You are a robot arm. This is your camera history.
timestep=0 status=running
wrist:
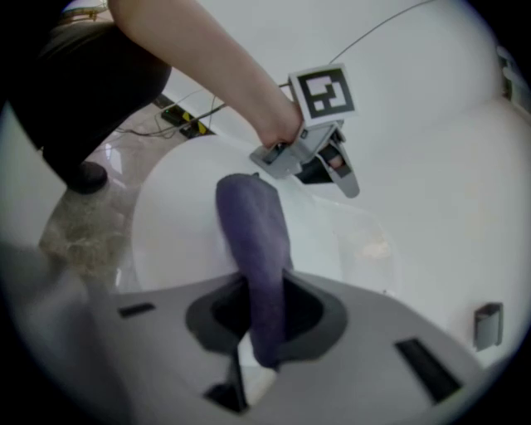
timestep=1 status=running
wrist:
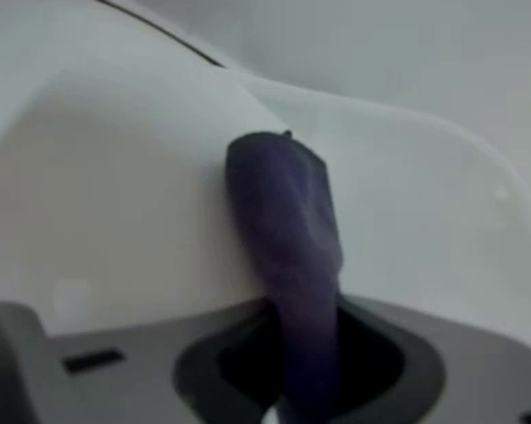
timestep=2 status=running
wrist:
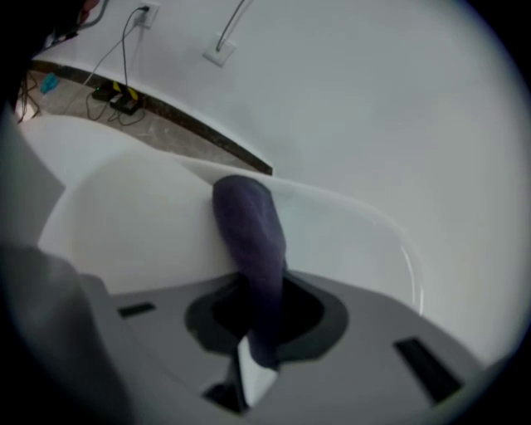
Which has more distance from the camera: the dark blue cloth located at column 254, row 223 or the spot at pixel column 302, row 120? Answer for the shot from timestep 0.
spot at pixel column 302, row 120

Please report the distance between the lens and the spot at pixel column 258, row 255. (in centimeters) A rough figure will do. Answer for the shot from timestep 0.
10

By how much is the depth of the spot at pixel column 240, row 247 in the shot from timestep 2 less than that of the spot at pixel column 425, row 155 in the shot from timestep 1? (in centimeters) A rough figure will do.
6

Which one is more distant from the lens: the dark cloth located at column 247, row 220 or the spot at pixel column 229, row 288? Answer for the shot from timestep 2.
dark cloth located at column 247, row 220

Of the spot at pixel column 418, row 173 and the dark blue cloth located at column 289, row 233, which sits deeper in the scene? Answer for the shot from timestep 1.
spot at pixel column 418, row 173

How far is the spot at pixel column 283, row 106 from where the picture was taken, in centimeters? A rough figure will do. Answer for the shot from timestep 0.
12

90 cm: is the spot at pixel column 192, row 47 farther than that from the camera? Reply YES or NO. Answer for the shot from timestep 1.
NO

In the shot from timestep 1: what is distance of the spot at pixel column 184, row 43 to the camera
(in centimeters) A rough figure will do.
52

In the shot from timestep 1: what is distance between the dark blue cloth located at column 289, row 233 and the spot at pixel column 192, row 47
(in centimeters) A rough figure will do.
71

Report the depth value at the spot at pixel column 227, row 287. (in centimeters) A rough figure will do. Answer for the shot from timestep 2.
7

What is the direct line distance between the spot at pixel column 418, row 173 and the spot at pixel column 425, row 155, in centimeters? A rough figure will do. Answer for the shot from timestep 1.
2

